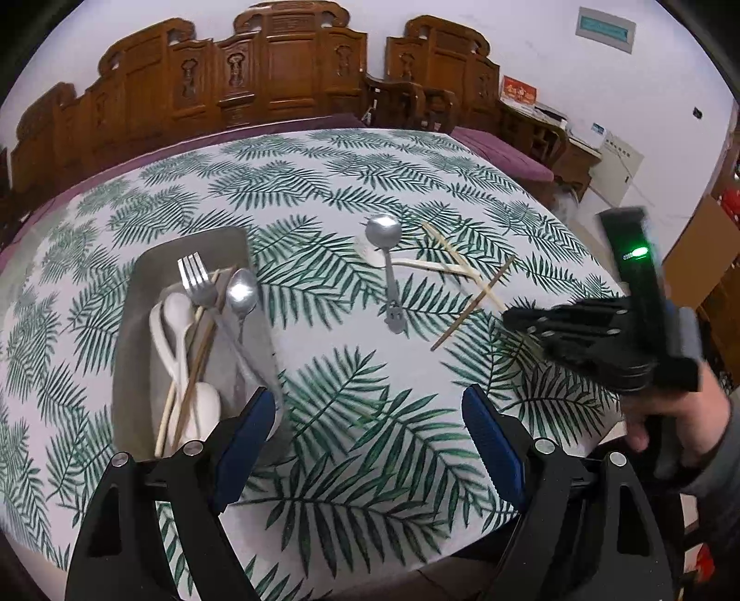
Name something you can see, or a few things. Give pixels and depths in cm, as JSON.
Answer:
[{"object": "fork", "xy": [196, 279], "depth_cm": 24.1}, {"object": "purple bench", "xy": [504, 152], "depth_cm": 97.8}, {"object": "grey tray", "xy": [138, 296], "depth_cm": 20.2}, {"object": "palm-leaf cloth", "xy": [323, 185], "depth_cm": 40.7}]

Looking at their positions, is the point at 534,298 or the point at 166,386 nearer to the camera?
the point at 166,386

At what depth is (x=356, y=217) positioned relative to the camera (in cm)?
35.7

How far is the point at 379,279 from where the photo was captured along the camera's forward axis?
290 millimetres

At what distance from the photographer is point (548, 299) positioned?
30.7cm

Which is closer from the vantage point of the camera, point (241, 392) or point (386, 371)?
point (241, 392)

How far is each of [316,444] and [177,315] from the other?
0.16 metres

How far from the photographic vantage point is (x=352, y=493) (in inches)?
6.53

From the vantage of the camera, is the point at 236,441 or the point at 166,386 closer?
the point at 236,441

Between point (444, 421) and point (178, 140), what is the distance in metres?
1.41

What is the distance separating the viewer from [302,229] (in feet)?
1.08

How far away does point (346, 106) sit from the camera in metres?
1.05

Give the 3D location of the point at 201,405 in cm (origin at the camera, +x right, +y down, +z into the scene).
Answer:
(-12.2, 6.6, 17.3)

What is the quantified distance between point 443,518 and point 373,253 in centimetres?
26.7

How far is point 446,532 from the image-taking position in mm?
150

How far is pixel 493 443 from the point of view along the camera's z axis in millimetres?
86

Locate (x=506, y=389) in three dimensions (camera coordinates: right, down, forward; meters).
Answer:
(0.122, 0.067, 0.226)

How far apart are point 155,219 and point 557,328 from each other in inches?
20.25
